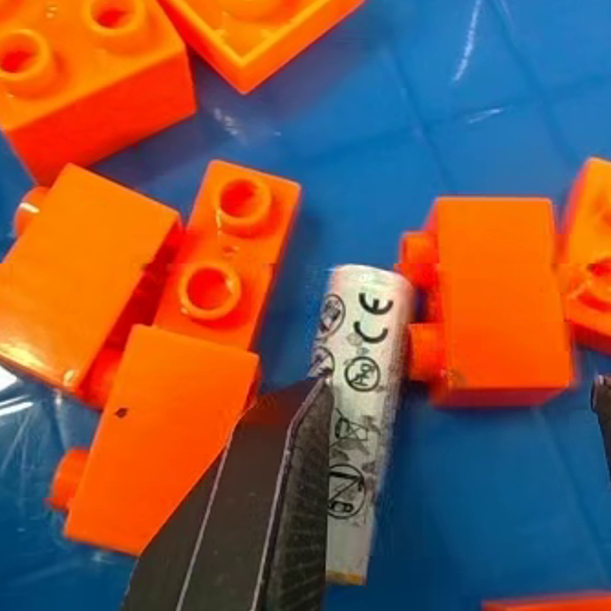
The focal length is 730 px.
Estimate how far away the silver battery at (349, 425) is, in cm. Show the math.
Actual size: about 4.8 cm
Opposite edges: (328, 581), (372, 268)
Size in the image = sqrt((372 - 328)^2 + (581 - 268)^2) = 316 px
Depth = focal length * actual size / size in the image = 730 * 4.8 / 316 = 11.1 cm
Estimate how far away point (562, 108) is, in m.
0.144
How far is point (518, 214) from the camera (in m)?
0.118
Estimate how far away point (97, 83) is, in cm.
11.0
